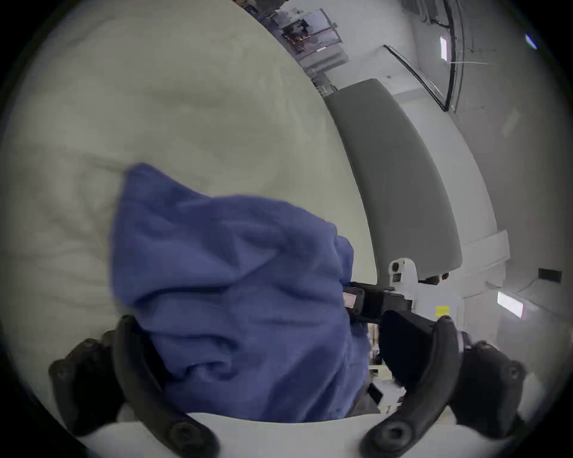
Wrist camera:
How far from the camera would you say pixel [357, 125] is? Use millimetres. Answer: 925 mm
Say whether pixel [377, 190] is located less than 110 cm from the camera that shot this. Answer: Yes
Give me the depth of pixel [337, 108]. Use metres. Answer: 1.027 m
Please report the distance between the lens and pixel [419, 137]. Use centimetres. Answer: 69.6 cm
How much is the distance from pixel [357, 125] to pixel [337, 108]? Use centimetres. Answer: 25.9 cm
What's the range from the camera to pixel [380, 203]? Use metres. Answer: 0.810 m
